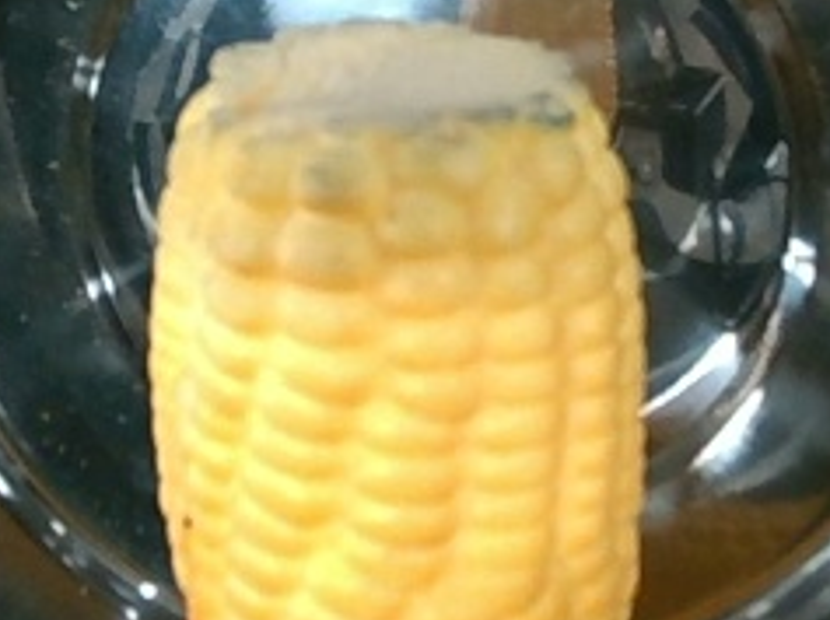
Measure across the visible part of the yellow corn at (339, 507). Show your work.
Actual size ≈ 3.9 cm
Edge pixels: (166, 507), (635, 507)
Size in pixels = 635 - 166 = 469 px
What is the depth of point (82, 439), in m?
0.25
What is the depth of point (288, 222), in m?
0.10
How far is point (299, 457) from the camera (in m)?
0.10
